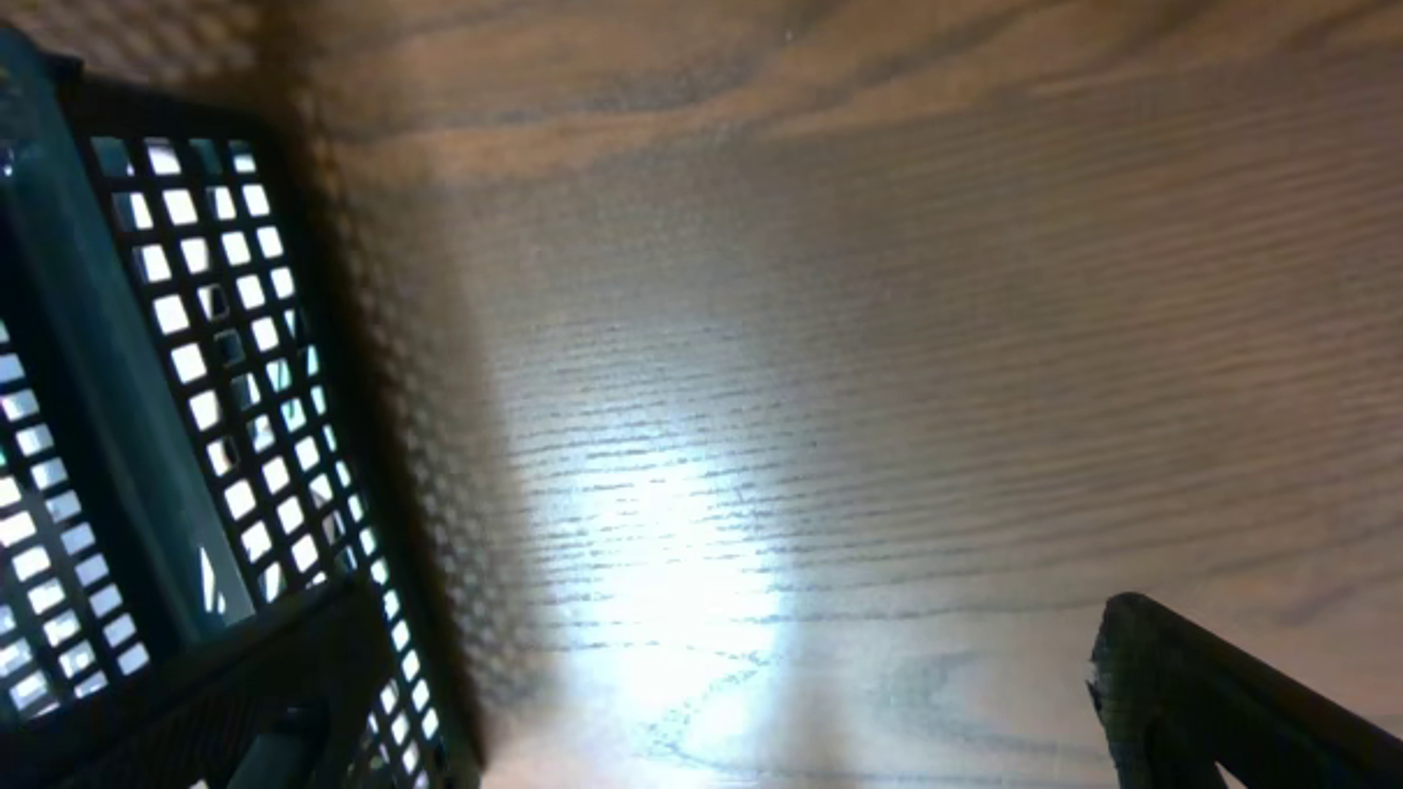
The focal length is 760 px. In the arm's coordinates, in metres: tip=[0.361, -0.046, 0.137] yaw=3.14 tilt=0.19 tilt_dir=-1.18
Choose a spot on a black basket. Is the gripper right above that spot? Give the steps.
Black basket: at (193, 479)
Spot straight below the gripper: (772, 360)
Error right in the image ≈ -0.132 m
Error up in the image ≈ -0.012 m
Image right, in the arm's axes = (cos(yaw), sin(yaw)) = (cos(3.14), sin(3.14)) = (-1.000, 0.002)
Image up, in the arm's axes = (-sin(yaw), cos(yaw)) = (-0.002, -1.000)
Move = error right × image right + error up × image up = -0.132 × (-1.000, 0.002) + (-0.012) × (-0.002, -1.000) = (0.132, 0.012) m
Target = tip + move = (0.361, -0.046) + (0.132, 0.012) = (0.493, -0.034) m
Length of the move = √(0.132² + 0.012²) = 0.133 m
Lined up (within 0.02 m)? 0.133 ≥ 0.02, so no
